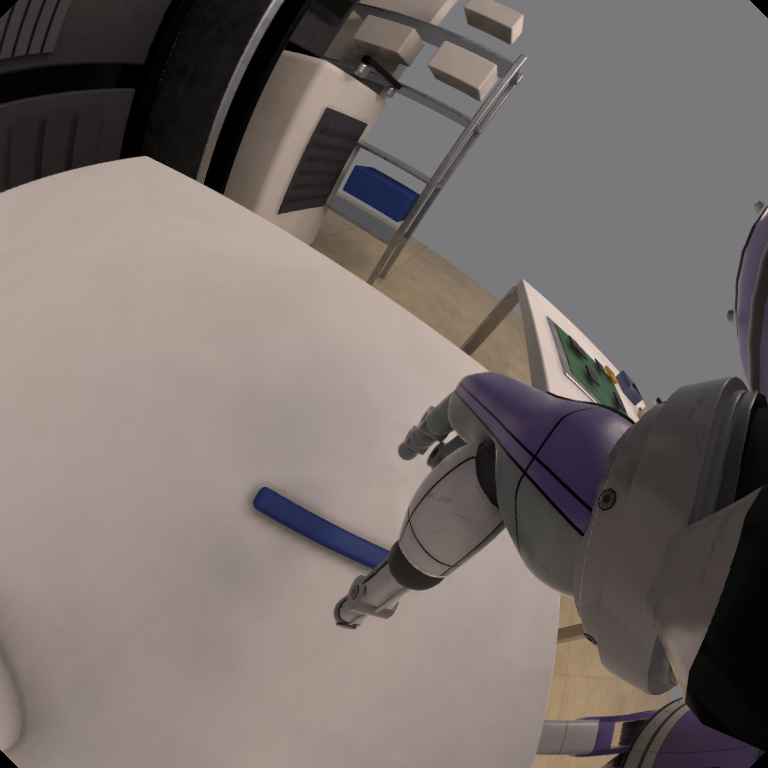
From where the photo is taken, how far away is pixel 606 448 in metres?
0.054

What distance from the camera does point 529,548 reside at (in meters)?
0.060

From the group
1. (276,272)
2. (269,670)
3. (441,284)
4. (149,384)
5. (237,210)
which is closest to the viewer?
(269,670)

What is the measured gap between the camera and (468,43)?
967 mm

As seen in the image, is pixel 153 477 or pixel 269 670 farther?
pixel 153 477

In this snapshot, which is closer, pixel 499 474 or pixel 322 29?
pixel 499 474

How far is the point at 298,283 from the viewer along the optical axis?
0.387 metres

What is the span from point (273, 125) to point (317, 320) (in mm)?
1280

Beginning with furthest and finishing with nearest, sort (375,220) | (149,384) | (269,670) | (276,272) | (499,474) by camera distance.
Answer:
(375,220), (276,272), (149,384), (269,670), (499,474)

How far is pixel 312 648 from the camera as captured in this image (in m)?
0.147

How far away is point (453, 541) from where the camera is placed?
8.4 centimetres

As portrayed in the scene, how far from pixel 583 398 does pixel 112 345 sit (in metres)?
0.878

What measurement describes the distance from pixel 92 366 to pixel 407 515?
0.853 feet

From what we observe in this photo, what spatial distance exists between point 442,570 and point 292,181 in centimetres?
165.4

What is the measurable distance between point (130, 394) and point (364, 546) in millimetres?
208

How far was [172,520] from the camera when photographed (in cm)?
15.7

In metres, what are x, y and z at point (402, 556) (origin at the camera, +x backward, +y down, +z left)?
(-0.097, 0.058, -0.006)

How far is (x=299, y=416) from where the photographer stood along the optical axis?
0.262 metres

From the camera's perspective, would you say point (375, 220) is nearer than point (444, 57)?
No

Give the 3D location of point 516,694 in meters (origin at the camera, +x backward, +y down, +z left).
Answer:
(-0.166, 0.270, -0.115)

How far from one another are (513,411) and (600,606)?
57 millimetres

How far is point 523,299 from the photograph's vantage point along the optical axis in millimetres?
1094

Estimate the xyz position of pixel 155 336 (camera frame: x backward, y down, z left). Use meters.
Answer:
(-0.231, -0.042, 0.202)
